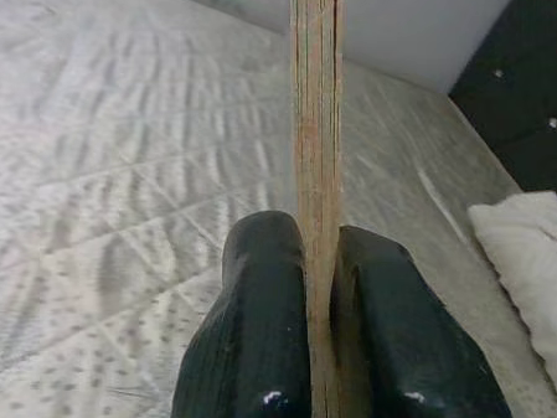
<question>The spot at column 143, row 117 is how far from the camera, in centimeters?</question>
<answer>78.3</answer>
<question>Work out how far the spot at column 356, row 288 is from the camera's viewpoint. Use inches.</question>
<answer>2.8</answer>
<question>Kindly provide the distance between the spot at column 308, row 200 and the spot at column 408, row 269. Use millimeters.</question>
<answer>24</answer>
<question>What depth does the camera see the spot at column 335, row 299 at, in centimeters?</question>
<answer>8.3</answer>
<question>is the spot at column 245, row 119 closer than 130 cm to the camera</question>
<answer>Yes.</answer>
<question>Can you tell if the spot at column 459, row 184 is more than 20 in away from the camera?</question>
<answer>Yes.</answer>
